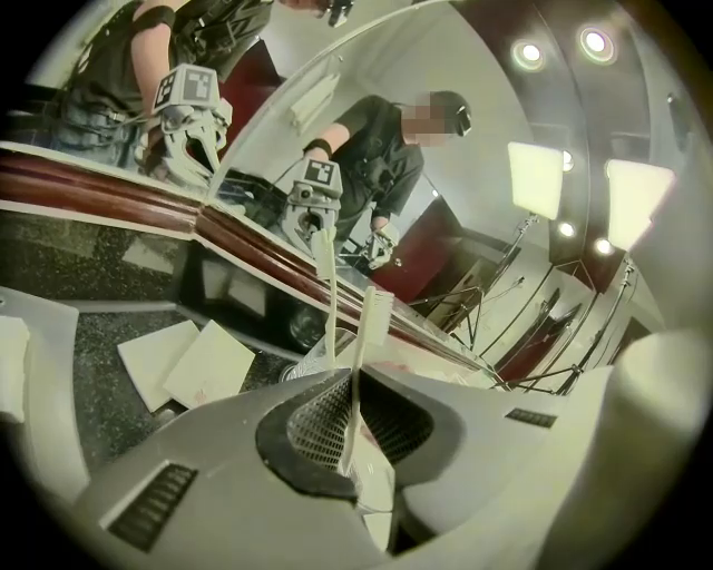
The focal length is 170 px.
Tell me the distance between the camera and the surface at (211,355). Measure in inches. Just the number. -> 4.9
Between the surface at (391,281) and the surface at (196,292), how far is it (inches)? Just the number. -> 73.8
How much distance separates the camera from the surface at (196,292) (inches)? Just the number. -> 6.1
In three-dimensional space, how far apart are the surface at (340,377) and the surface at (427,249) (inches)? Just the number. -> 79.9
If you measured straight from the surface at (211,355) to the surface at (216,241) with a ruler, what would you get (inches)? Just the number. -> 4.3
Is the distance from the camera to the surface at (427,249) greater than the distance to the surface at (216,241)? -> yep
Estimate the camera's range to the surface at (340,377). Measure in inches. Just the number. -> 3.7
